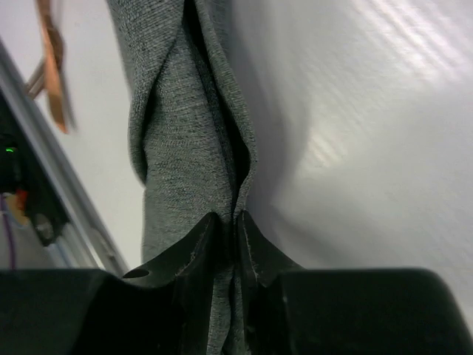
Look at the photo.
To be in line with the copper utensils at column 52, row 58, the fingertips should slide 15.1 centimetres to the left.
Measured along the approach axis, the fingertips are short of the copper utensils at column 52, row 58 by 15.6 centimetres.
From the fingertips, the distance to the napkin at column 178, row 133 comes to 4.8 centimetres.
